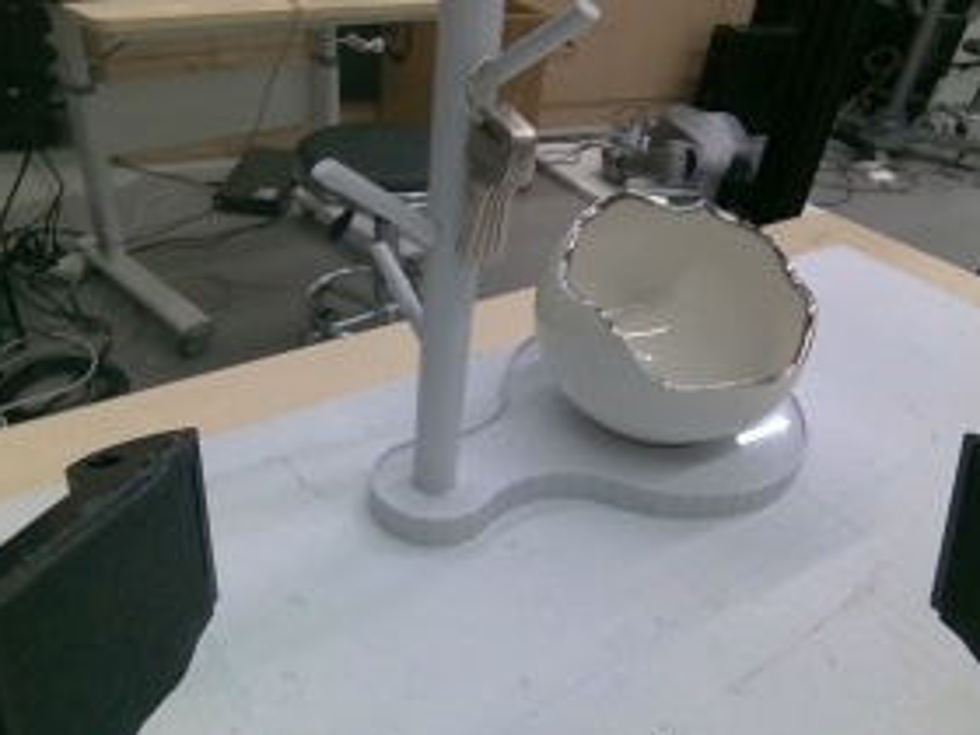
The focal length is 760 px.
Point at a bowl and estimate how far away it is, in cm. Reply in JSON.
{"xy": [673, 299], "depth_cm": 42.4}
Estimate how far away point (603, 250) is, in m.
0.392
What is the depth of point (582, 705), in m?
0.282
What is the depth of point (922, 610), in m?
0.335
